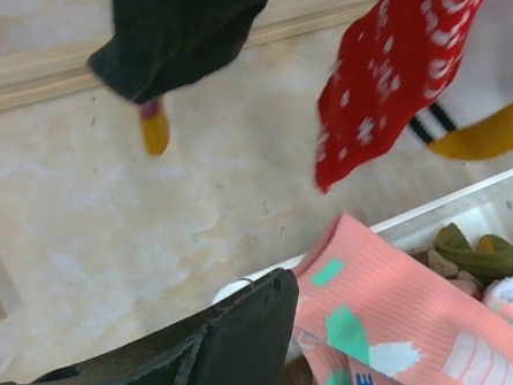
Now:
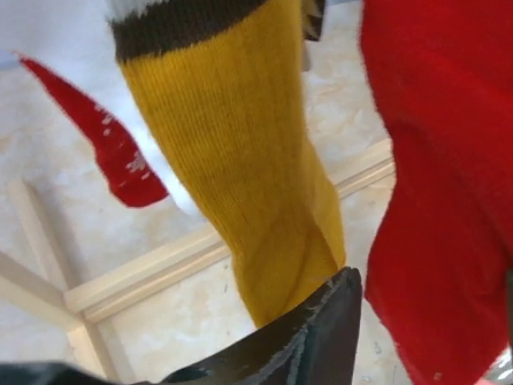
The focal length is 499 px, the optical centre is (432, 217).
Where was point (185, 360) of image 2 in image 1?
[38, 192]
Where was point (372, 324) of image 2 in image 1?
[263, 184]
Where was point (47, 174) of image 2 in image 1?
out of view
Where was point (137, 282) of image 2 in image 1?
out of view
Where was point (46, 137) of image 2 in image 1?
out of view
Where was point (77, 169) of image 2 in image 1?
out of view
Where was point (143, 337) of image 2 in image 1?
out of view
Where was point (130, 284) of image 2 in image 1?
out of view
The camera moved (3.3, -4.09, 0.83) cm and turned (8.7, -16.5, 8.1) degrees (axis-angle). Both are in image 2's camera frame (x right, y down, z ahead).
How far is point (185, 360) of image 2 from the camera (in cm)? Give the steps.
Same point in image 1: (38, 192)
Lens distortion: too large to triangulate
Depth by eye: about 37.8 cm
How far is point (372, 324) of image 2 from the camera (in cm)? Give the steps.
Same point in image 1: (263, 184)
Lens distortion: small
Corrected for the turn = (263, 184) rotated by (-8.7, 16.5, -8.1) degrees = (415, 273)
Shift in y = 273 - 324 = -51 px
Pixels from centre = 273 - 217 = 56 px
Depth = (focal length * move down - pixels from centre * move ahead) / shift = (499 * (-4.09) - 56 * 0.83) / (-51) = (-2040.91 - 46.48) / (-51) = -2087.39 / (-51) = 40.9 cm
